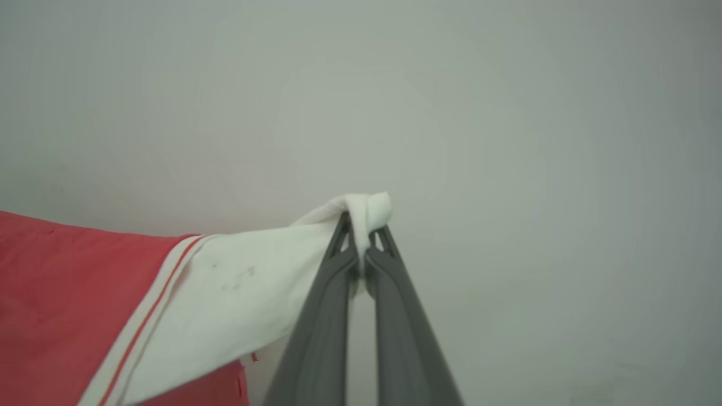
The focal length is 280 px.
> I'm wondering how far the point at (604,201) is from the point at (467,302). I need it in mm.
Straight line: 191 mm.
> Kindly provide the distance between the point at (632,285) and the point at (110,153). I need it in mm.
I get 645 mm.
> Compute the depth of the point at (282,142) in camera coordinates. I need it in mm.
The camera is 300 mm from the point at (282,142).
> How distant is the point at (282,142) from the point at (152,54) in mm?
roughly 165 mm
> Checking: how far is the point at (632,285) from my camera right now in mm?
I'd say 318 mm.
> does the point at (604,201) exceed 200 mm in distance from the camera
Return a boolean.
true
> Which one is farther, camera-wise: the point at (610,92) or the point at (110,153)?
Farther: the point at (110,153)
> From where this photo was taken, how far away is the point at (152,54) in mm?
The depth is 282 mm.
